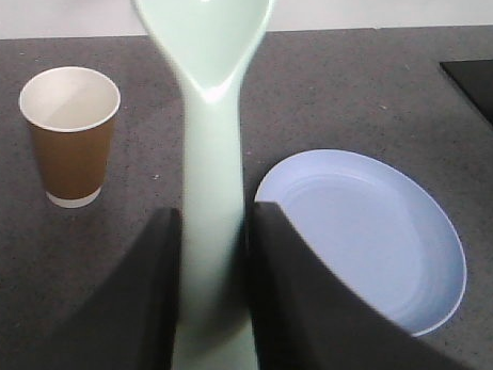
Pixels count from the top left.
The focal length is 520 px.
> Does the cup fit in 10 centimeters of space side to side?
yes
> In the real world, how long is the cup? Tell me briefly.
I'd say 14 centimeters.
